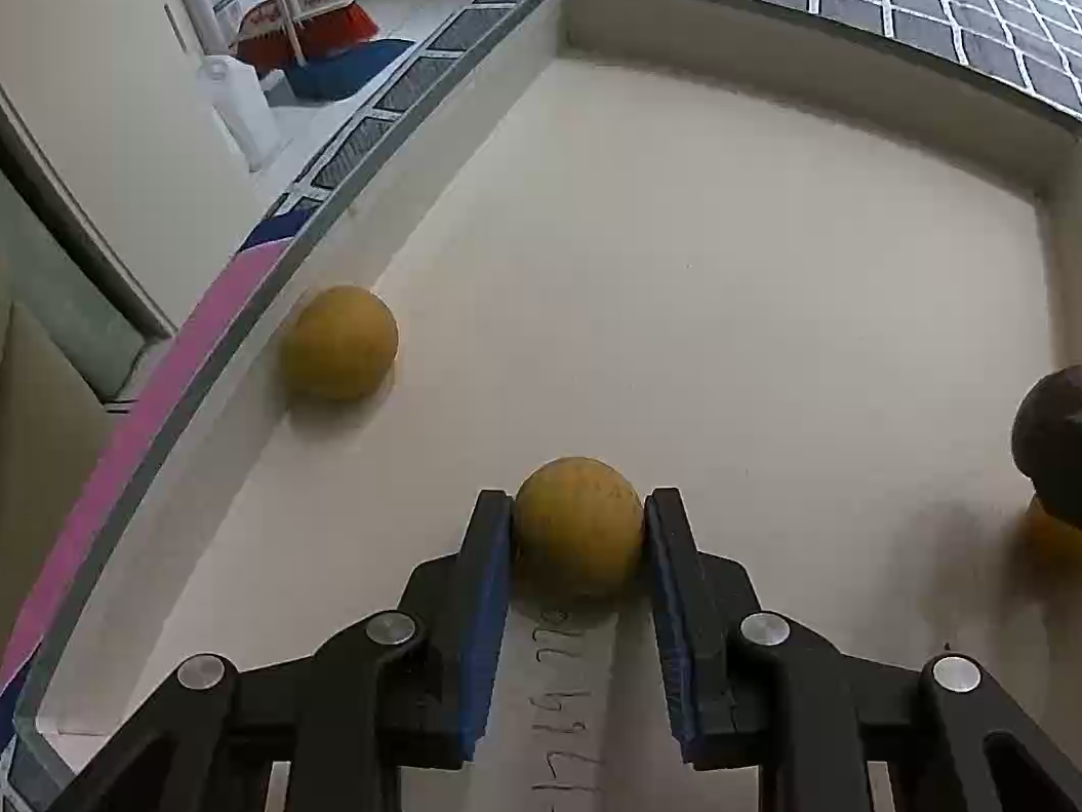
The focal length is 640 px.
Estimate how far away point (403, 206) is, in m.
0.17
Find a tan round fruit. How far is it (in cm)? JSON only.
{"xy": [578, 524], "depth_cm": 10.7}
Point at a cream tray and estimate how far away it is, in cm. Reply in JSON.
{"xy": [778, 281], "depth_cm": 16.9}
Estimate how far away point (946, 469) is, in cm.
13.7
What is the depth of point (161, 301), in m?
0.80
